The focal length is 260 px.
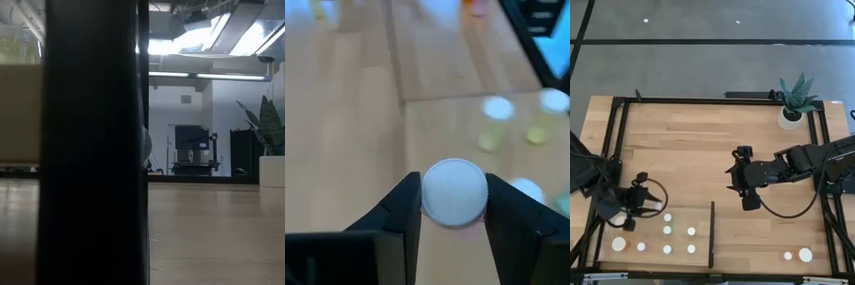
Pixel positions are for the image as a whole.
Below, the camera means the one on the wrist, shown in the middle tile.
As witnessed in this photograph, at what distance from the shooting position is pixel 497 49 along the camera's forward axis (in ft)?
1.501

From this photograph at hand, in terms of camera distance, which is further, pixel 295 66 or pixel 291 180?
pixel 295 66

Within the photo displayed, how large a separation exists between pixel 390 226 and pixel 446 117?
251 mm

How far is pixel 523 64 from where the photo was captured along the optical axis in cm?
43.3

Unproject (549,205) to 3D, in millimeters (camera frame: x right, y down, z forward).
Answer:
(118, 61, 244)

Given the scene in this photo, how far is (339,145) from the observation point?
34.2cm

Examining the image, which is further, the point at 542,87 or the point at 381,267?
the point at 542,87

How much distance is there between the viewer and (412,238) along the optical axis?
0.079 metres

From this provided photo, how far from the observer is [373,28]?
1.617 ft

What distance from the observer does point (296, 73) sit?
0.423m

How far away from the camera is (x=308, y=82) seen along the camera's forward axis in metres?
0.411

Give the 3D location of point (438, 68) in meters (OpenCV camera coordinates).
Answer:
(0.018, -0.123, 0.428)

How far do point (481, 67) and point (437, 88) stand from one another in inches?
3.55

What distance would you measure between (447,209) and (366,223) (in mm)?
37

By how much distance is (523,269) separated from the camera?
7.3 centimetres

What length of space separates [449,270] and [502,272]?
140 mm

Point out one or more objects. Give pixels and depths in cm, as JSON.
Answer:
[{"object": "white-capped medicine bottle", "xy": [454, 192], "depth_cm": 9.6}]

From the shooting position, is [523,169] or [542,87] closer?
[523,169]
